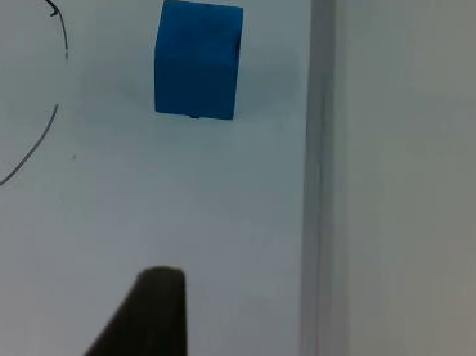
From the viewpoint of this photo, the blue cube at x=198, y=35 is 45.2 cm away.
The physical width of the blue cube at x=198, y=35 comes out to 4.8 cm.
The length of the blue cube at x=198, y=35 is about 6.8 cm.
